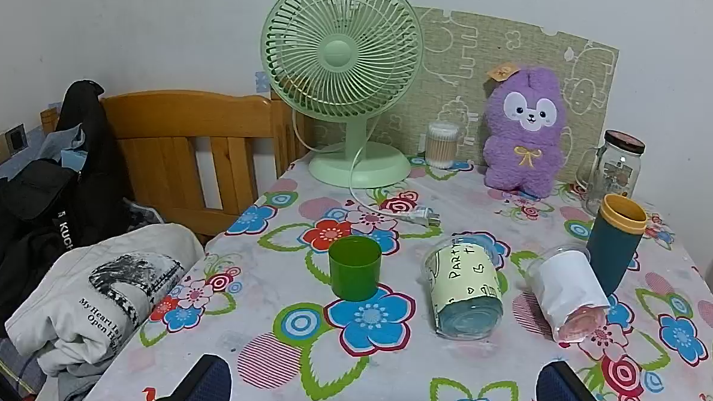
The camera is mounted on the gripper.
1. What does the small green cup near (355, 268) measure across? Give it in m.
~0.048 m
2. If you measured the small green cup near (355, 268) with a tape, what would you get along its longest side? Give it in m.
~0.068 m
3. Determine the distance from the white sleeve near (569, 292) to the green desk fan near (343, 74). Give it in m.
~0.369 m
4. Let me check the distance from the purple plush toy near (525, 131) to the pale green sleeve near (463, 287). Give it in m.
~0.366 m
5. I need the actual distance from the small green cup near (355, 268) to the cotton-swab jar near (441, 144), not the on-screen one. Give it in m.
~0.381 m
